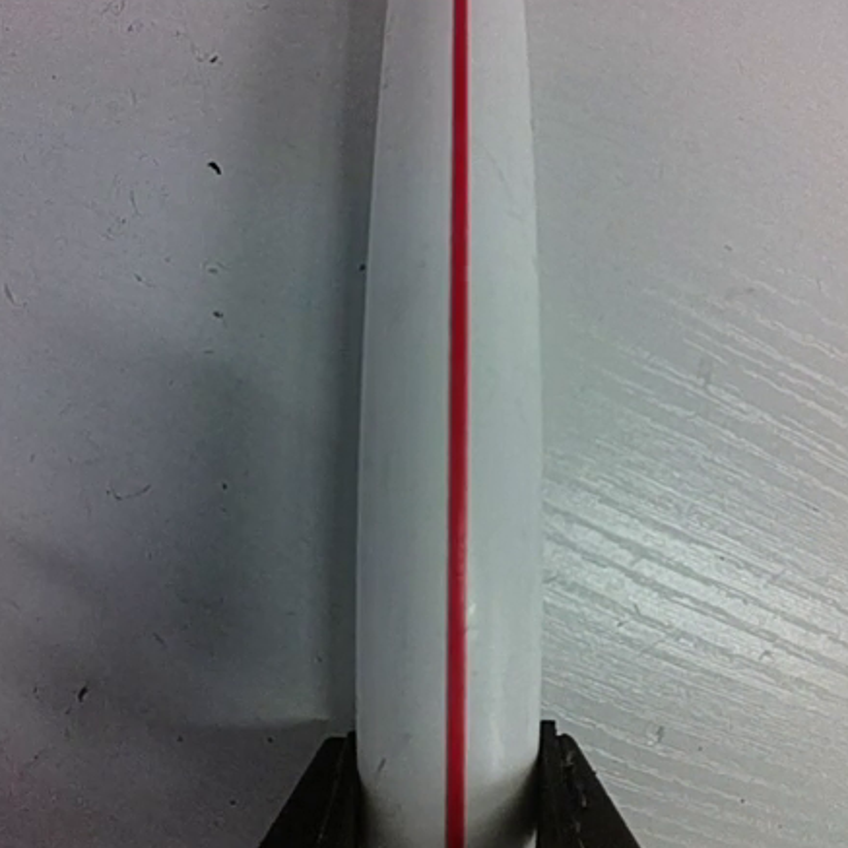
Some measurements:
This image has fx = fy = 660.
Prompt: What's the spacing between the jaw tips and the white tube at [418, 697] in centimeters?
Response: 2.8 centimeters

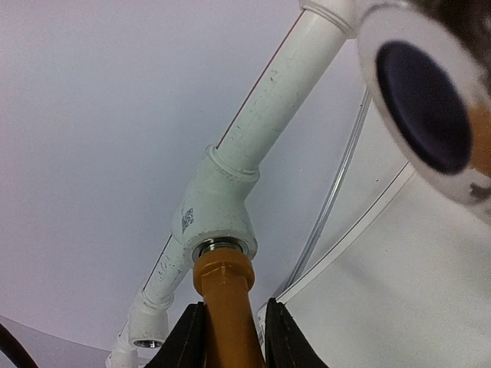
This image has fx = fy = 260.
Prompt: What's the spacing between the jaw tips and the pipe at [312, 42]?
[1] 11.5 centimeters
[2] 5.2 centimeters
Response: 1

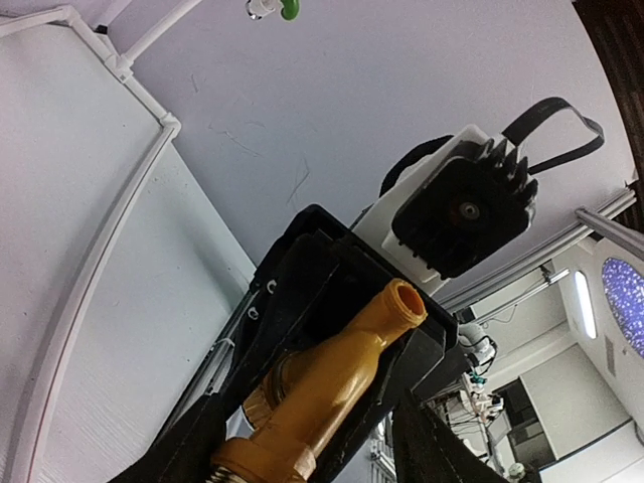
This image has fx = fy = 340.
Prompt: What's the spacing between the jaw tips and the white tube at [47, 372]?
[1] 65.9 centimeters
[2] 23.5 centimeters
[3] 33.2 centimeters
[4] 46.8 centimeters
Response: 3

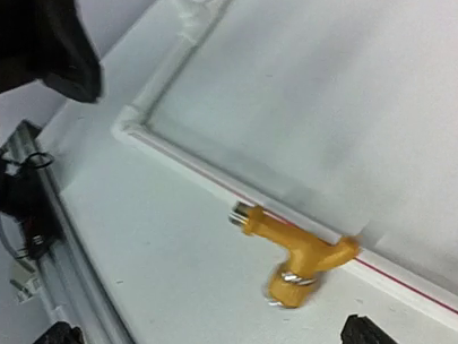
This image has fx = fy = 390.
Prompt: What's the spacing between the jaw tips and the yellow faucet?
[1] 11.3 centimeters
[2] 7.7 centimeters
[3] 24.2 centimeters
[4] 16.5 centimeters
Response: 3

